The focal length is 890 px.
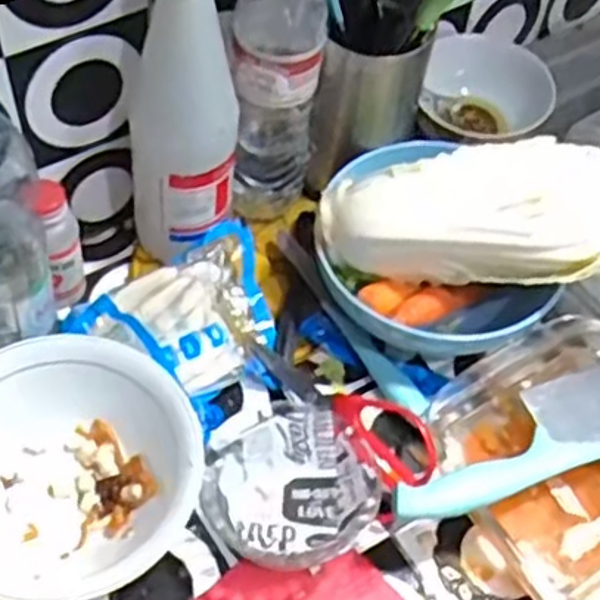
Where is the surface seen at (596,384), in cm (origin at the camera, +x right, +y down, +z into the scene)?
(19.0, 5.4, 58.6)

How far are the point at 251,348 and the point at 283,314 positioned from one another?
0.110ft

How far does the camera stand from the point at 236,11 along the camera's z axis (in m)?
0.573

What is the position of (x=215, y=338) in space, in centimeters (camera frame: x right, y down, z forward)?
(-5.7, 2.6, 60.5)

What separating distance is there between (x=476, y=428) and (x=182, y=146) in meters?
0.266

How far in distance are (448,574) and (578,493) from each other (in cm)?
9.6

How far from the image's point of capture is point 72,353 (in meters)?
0.559

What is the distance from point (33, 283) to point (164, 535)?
0.576 feet

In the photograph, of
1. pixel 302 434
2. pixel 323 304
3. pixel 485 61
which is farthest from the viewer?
pixel 485 61

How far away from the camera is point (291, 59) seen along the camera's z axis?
57.0 centimetres

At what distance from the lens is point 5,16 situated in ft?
1.663

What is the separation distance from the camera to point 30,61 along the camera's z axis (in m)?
0.539

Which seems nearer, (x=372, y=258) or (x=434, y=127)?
(x=372, y=258)

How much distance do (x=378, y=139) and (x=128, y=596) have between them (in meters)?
0.363

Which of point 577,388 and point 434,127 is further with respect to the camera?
point 434,127

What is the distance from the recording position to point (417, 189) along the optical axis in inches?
22.64

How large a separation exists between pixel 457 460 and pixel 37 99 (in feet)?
1.171

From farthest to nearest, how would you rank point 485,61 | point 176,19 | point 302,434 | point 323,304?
point 485,61 > point 323,304 > point 302,434 > point 176,19

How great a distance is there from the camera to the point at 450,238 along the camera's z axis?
57.8cm

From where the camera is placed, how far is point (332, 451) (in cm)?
56.5

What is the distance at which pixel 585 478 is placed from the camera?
22.74 inches

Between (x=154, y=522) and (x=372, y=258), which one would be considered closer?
(x=154, y=522)

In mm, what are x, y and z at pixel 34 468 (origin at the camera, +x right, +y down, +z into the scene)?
(-170, 108, 564)
